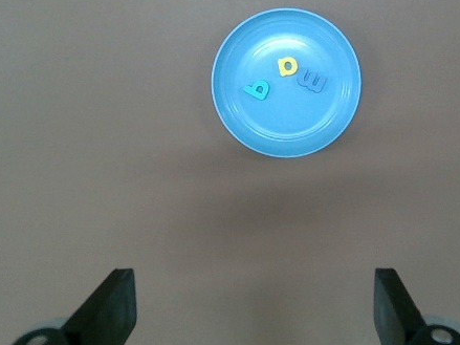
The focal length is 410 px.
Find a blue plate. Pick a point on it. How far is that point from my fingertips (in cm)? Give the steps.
Where the fingertips would meet: pixel (256, 277), depth ≈ 16.4 cm
Blue plate: pixel (289, 114), depth ≈ 56.1 cm
Ahead = object depth - fingertip depth = 56.1 - 16.4 = 39.7 cm
Right of the fingertips ≈ 2.1 cm
Down from the fingertips ≈ -7.5 cm
Distance = √(ahead² + right² + down²) = √(39.7² + 2.1² + (-7.5)²) = 40.5 cm
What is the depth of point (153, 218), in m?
0.594
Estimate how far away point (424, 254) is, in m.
0.605
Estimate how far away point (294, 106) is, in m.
0.559
